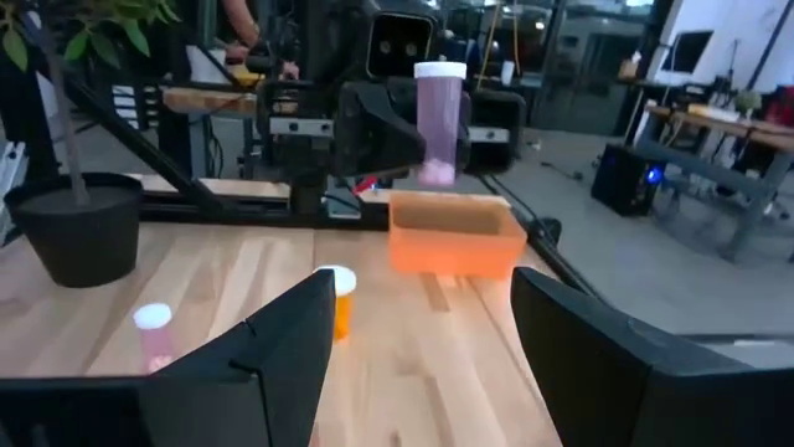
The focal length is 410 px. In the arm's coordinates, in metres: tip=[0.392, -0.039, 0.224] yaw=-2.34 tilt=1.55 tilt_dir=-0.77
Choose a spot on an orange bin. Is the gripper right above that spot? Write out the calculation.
Orange bin: pixel (455, 234)
Where the gripper would land: below the picture
Offset right in the picture ≈ 0.085 m
Offset up in the picture ≈ 0.379 m
Picture right, in the arm's axes = (cos(yaw), sin(yaw)) = (cos(-2.34), sin(-2.34)) = (-0.696, -0.718)
Picture up, in the arm's axes = (-sin(yaw), cos(yaw)) = (0.718, -0.696)
Move = offset right * picture right + offset up * picture up = 0.085 * (-0.696, -0.718) + 0.379 * (0.718, -0.696) = (0.213, -0.325) m
Target = tip + move = (0.392, -0.039) + (0.213, -0.325) = (0.605, -0.364) m
Distance to move = sqrt(0.213^2 + (-0.325)^2) = 0.389 m
Lined up (within 0.02 m)? 0.389 >= 0.02, so no
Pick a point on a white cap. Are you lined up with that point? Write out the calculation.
White cap: pixel (153, 316)
Where the gripper would land: below the picture
Offset right in the picture ≈ -0.190 m
Offset up in the picture ≈ 0.182 m
Picture right, in the arm's axes = (cos(yaw), sin(yaw)) = (cos(-2.34), sin(-2.34)) = (-0.696, -0.718)
Picture up, in the arm's axes = (-sin(yaw), cos(yaw)) = (0.718, -0.696)
Move = offset right * picture right + offset up * picture up = -0.190 * (-0.696, -0.718) + 0.182 * (0.718, -0.696) = (0.263, 0.010) m
Target = tip + move = (0.392, -0.039) + (0.263, 0.010) = (0.655, -0.029) m
Distance to move = sqrt(0.263^2 + 0.010^2) = 0.263 m
Lined up (within 0.02 m)? 0.263 >= 0.02, so no
